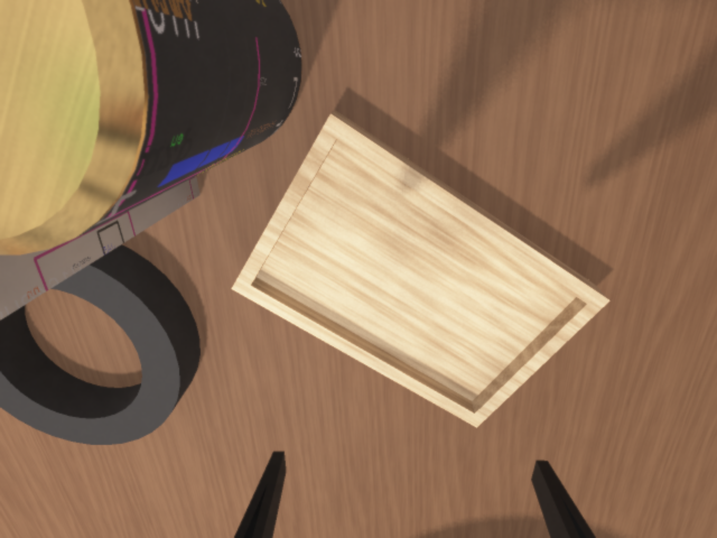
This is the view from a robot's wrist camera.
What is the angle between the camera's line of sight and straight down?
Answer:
Roughly 25°.
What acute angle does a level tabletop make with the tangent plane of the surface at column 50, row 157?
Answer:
Roughly 0°.
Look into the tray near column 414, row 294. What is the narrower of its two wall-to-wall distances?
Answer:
Roughly 8 cm.
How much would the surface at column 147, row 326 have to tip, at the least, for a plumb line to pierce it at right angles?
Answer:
Roughly 0°.
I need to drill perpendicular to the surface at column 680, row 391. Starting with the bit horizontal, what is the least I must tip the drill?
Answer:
Roughly 90°.
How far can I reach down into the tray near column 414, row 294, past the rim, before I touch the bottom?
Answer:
Roughly 1 cm.
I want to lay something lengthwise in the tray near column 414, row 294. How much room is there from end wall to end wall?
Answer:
Roughly 13 cm.
